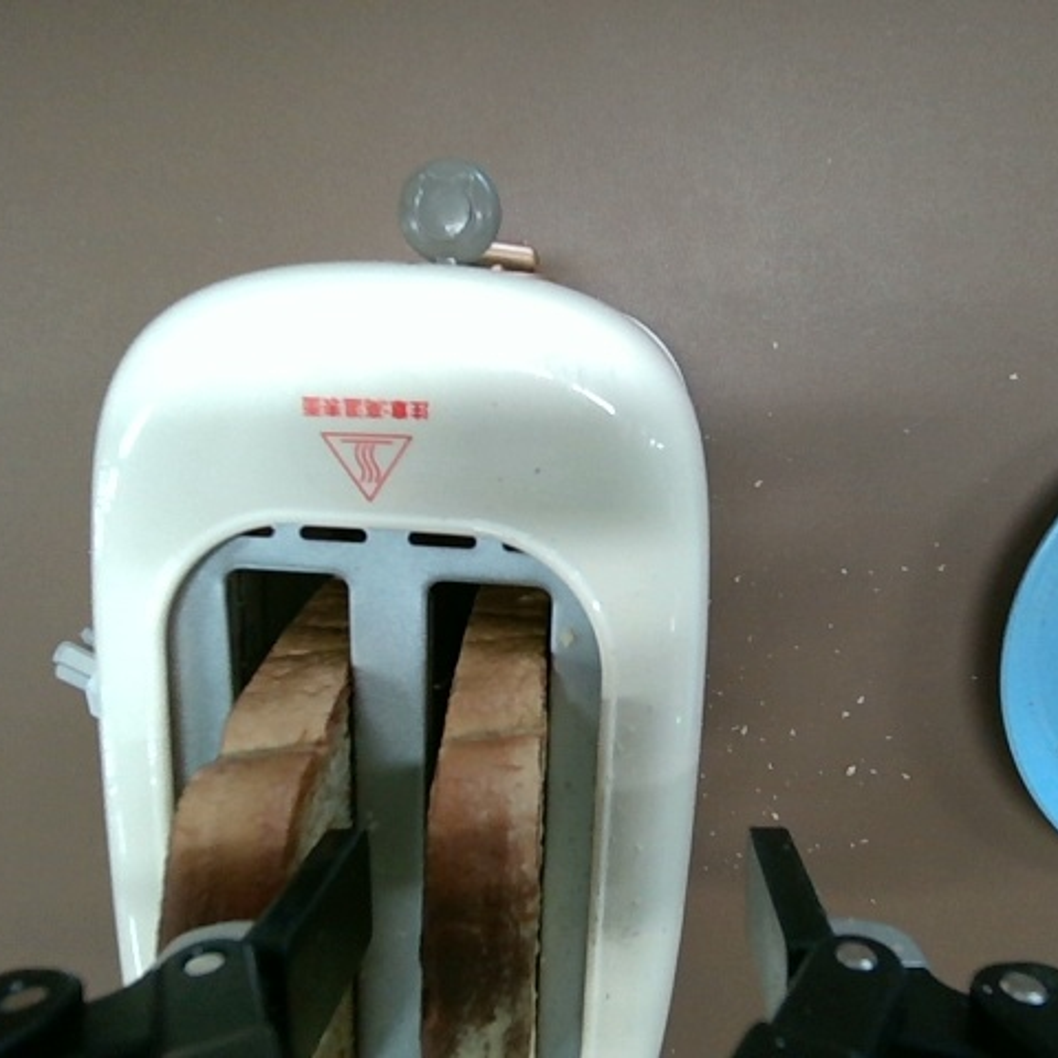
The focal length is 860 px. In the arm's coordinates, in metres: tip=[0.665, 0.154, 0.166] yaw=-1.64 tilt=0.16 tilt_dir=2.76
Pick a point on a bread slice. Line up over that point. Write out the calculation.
Bread slice: at (488, 783)
Spot straight below the gripper: (558, 861)
Gap right in the image ≈ -0.009 m
Gap up in the image ≈ 0.026 m
Image right, in the arm's axes = (cos(yaw), sin(yaw)) = (cos(-1.64), sin(-1.64)) = (-0.069, -0.998)
Image up, in the arm's axes = (-sin(yaw), cos(yaw)) = (0.998, -0.069)
Move = gap right × image right + gap up × image up = -0.009 × (-0.069, -0.998) + 0.026 × (0.998, -0.069) = (0.027, 0.007) m
Goal = tip + move = (0.665, 0.154) + (0.027, 0.007) = (0.692, 0.161) m
Distance to move = √(0.027² + 0.007²) = 0.028 m
Lined up to begin with (within 0.02 m)? 0.028 ≥ 0.02, so no
